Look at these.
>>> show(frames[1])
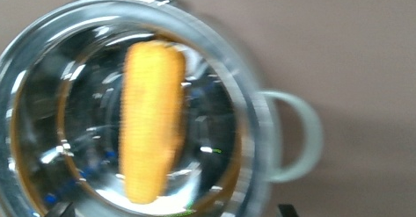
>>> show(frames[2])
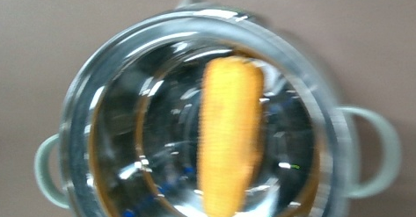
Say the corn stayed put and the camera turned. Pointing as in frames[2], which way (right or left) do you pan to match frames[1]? right
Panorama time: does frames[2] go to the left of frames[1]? yes
